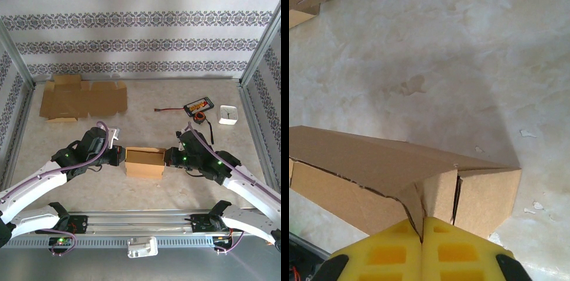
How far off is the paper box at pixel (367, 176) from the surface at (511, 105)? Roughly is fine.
20 centimetres
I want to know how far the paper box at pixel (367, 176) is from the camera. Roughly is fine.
9 centimetres
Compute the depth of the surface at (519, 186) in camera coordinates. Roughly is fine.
24 centimetres
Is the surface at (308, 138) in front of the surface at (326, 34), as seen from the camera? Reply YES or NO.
YES
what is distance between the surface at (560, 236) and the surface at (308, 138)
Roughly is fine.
23 centimetres
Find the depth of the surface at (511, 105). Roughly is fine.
25 centimetres
